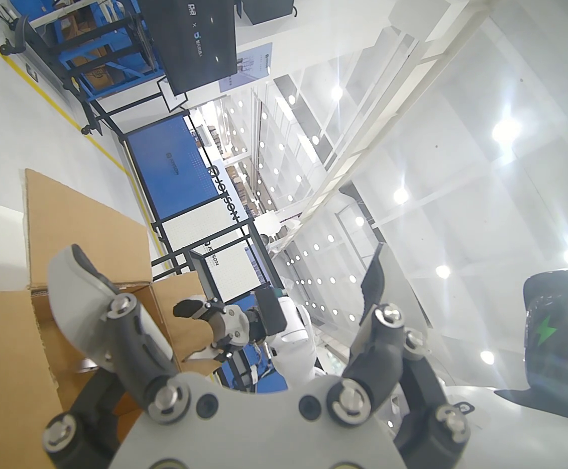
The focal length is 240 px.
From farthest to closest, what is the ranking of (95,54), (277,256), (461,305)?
(277,256) → (461,305) → (95,54)

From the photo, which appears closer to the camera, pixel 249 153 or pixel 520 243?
pixel 520 243

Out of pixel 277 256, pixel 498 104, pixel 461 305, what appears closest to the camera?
pixel 498 104

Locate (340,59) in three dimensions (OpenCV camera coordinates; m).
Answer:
(1.046, -3.211, 4.424)

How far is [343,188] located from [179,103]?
4.709 metres

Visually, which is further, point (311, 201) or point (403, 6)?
point (311, 201)

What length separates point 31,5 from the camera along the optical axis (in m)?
1.511

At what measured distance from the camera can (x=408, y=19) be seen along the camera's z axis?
3.552 metres

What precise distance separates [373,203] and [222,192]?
3868 millimetres

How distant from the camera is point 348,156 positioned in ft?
17.615

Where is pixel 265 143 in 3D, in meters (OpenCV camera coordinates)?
(-0.498, -2.453, 6.440)

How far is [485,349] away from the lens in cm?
464.7

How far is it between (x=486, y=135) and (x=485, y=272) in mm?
2327

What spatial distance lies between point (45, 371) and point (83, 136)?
277.1 centimetres

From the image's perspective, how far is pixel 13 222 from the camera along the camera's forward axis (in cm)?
35.7

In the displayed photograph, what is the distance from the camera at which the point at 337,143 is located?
5447 millimetres

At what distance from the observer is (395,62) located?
13.802 feet

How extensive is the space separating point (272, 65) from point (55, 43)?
2.691m

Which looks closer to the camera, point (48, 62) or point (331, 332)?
point (48, 62)

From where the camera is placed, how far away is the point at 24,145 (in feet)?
3.966

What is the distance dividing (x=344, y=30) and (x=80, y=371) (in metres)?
4.805

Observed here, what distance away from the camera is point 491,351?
456.0 centimetres

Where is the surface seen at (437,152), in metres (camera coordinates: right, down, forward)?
(2.752, -1.466, 4.479)
